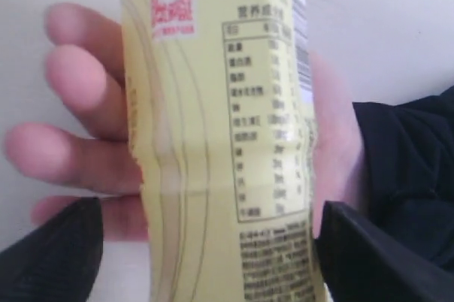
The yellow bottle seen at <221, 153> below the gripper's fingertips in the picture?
no
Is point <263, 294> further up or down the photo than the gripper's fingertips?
down
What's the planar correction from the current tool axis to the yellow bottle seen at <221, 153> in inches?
right: 0.0 in, up: 1.4 in
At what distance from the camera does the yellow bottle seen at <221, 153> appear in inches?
3.6 in
